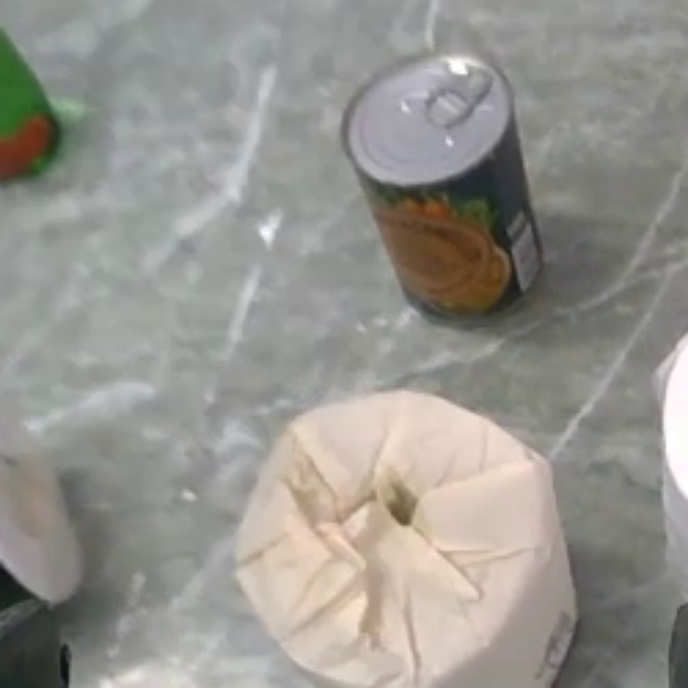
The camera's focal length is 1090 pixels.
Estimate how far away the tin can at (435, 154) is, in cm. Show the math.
Physical size ≈ 12.1 cm
Endpoints: (417, 58), (466, 320)
Size in pixels = √((466 − 417)² + (320 − 58)²) = 267 px
Distance from the camera = focal length × physical size / size in pixels = 1090 × 12.1 / 267 = 49.4 cm
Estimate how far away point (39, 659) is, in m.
0.14
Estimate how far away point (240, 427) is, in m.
0.55
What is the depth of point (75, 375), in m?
0.58
